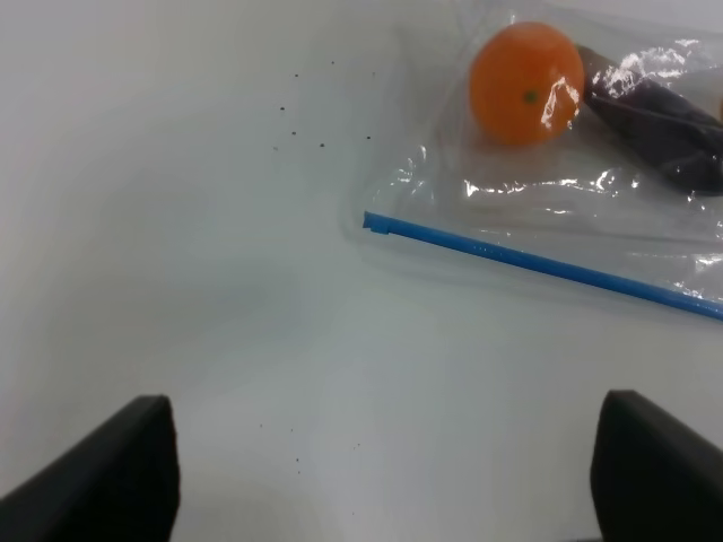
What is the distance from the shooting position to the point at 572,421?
35.9 centimetres

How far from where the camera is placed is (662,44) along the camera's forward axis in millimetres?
508

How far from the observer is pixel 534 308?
395 mm

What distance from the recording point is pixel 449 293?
1.316 ft

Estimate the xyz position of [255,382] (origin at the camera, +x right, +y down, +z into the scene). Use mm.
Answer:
(-61, 58, 372)

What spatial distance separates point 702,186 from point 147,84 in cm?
38.4

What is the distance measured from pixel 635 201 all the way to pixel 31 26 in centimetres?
46.1

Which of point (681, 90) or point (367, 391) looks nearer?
point (367, 391)

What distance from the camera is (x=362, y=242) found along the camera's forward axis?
421mm

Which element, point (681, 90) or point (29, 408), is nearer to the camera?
point (29, 408)

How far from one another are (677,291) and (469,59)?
22.6 cm

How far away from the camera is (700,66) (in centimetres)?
49.7

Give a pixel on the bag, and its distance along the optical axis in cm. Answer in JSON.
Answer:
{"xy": [565, 203], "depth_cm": 43.6}

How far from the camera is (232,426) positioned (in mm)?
359

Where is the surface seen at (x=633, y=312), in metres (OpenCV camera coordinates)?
(0.151, 0.021, 0.393)

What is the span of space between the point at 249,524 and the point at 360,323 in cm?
12.1

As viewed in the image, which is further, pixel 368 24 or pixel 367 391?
pixel 368 24

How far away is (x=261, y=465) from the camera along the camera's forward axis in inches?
13.68
